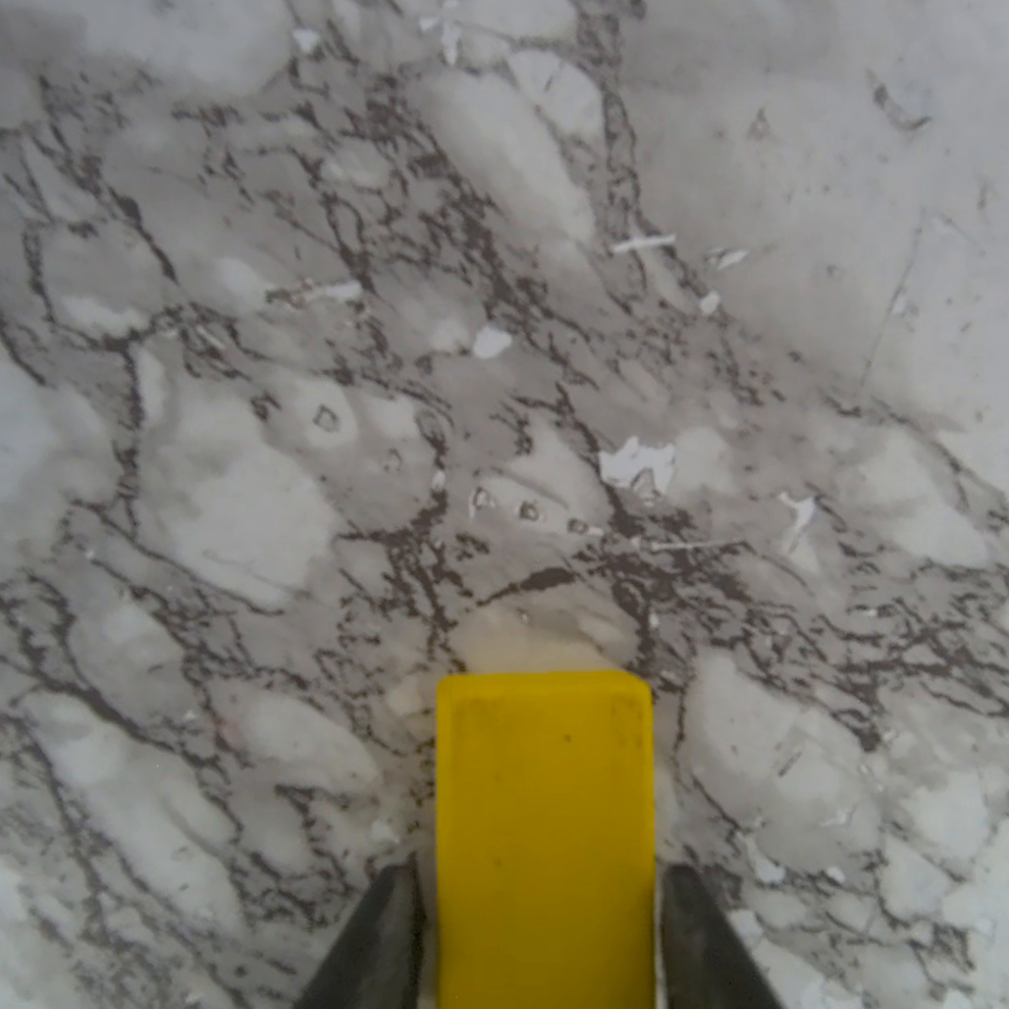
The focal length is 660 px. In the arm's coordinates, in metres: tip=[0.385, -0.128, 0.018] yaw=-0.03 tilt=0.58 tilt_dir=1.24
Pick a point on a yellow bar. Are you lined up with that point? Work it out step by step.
Yellow bar: pixel (546, 741)
Spot straight below the gripper: (526, 890)
Error right in the picture ≈ 0.001 m
Error up in the picture ≈ 0.022 m
Picture right, in the arm's axes = (cos(yaw), sin(yaw)) = (cos(-0.03), sin(-0.03)) = (1.000, -0.030)
Picture up, in the arm's axes = (-sin(yaw), cos(yaw)) = (0.030, 1.000)
Move = error right × picture right + error up × picture up = 0.001 × (1.000, -0.030) + 0.022 × (0.030, 1.000) = (0.002, 0.022) m
Target = tip + move = (0.385, -0.128) + (0.002, 0.022) = (0.387, -0.106) m
Distance to move = √(0.002² + 0.022²) = 0.022 m
Lined up (within 0.02 m)? 0.022 ≥ 0.02, so no
